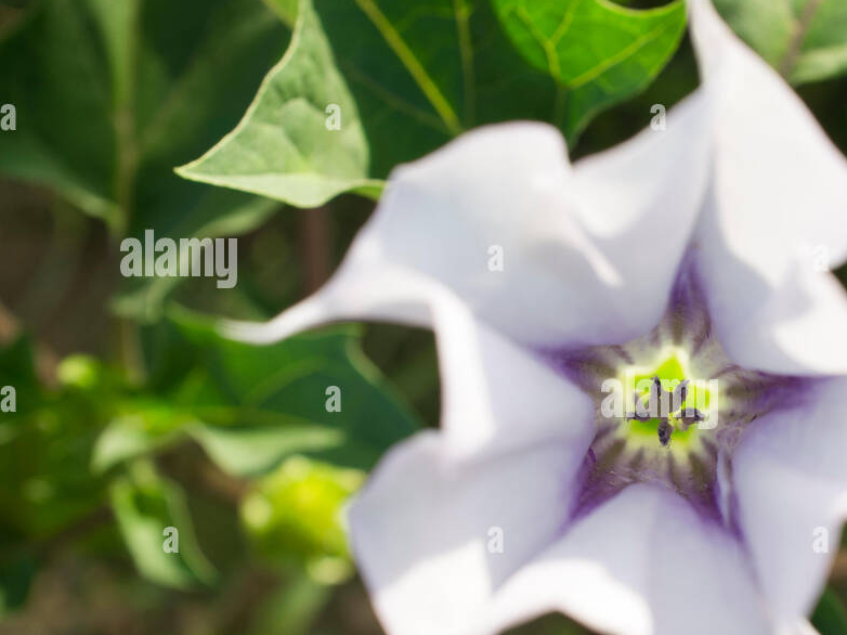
I'd like the distance from the camera to the flower petal seen at (522,236). Answer in a sentence.
Answer:
I'd estimate 0.157 meters.
